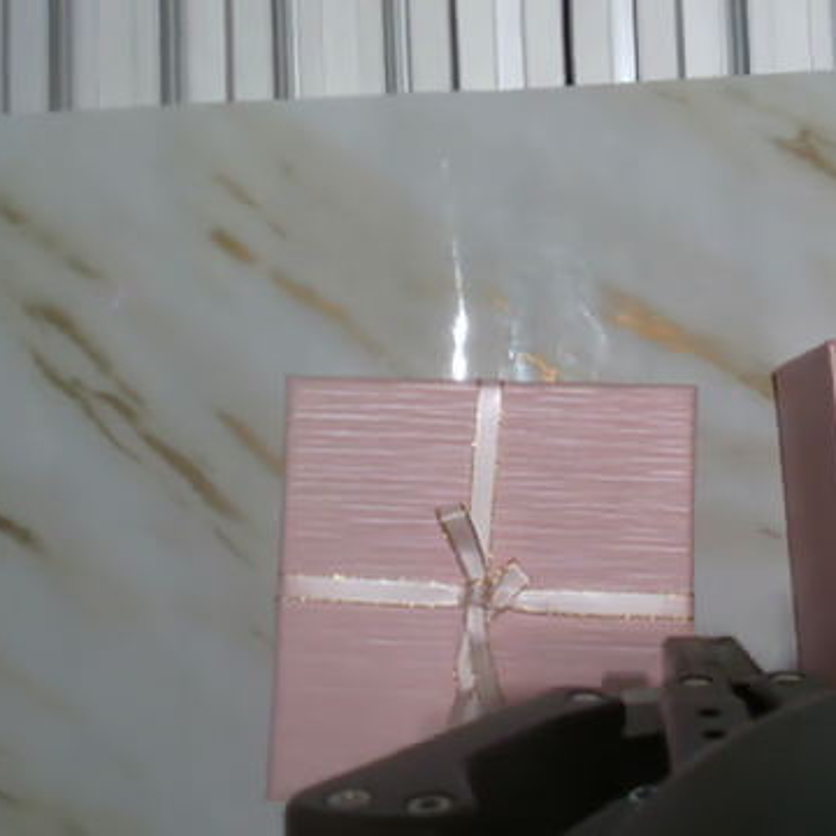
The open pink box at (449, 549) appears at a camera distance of 15.4 inches.
